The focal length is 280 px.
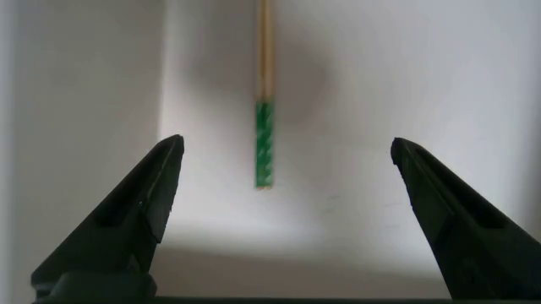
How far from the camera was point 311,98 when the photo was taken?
0.669 feet

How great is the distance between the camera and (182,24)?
0.197 metres

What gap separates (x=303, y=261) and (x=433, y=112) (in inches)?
5.89

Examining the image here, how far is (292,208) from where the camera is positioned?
213 mm

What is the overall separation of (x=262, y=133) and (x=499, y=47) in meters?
0.177

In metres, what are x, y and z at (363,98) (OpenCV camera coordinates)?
(0.070, -0.039, 0.202)

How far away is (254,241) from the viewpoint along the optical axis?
219mm

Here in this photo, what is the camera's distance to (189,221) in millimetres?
222

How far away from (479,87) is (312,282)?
194 millimetres

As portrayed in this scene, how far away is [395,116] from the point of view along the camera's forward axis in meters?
0.202

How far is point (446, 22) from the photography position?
191 mm

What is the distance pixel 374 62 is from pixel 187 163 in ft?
0.523

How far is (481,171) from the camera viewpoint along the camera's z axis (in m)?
0.201

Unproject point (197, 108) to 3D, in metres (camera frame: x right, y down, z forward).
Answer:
(-0.054, -0.032, 0.208)

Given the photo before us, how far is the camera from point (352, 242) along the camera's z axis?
214mm

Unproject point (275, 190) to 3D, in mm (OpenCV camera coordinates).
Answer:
(5, 31, 213)

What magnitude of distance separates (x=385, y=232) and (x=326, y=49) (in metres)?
0.146

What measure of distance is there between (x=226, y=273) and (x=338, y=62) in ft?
0.617
